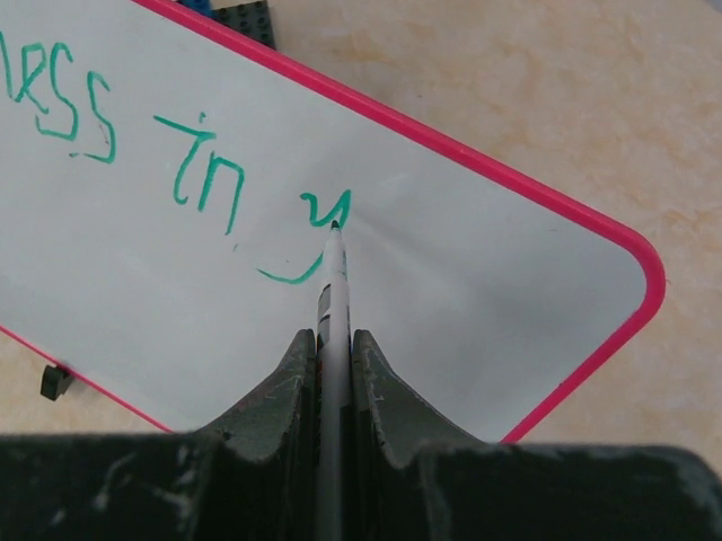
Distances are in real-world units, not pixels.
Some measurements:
The distance of point 342,76 from point 201,441 is about forty-four centimetres.
The distance of point 612,184 from point 188,244 is about thirty-five centimetres.
The distance of point 258,83 from point 182,374 is about twenty-one centimetres.
Measured from the camera, point 201,441 is three centimetres away.
Of point 579,373 and point 612,184, the shallower in depth is point 579,373.
The camera is separated from point 182,374 by thirty-two centimetres.
